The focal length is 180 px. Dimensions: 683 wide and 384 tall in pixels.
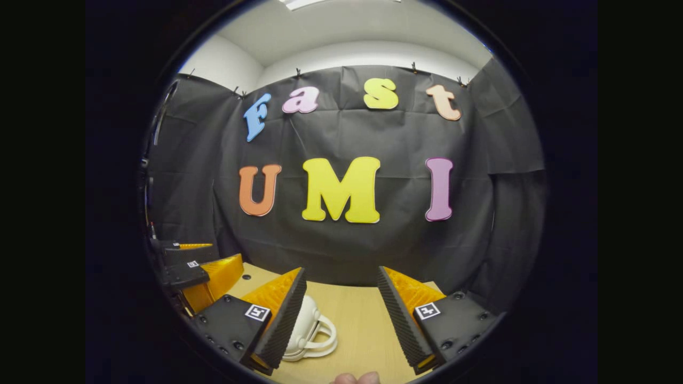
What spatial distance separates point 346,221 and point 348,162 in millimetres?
317

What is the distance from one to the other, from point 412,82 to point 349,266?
124.7 cm

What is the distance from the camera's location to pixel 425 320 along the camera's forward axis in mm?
61

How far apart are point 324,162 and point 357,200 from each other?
0.266 m

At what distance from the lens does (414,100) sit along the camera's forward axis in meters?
0.722

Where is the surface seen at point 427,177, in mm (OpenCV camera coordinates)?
(423, -160, 724)

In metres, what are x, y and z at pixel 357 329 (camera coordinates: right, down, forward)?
(0.075, 0.503, 0.482)

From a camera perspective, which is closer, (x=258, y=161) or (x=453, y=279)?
(x=453, y=279)

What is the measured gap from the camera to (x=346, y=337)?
43.8 cm

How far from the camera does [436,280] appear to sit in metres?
0.742

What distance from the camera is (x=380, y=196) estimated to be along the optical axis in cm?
76.9

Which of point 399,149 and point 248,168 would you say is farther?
point 248,168

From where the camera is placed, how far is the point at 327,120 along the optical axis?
0.829 m

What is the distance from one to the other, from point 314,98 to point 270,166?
53.4 centimetres

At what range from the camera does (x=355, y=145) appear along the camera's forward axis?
798 mm

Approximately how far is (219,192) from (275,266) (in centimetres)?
71.9

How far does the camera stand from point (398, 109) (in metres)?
0.747

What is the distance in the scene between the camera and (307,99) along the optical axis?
2.804ft

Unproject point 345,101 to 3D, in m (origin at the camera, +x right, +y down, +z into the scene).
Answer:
(0.049, -0.659, 0.796)

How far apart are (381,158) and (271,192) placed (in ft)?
2.028
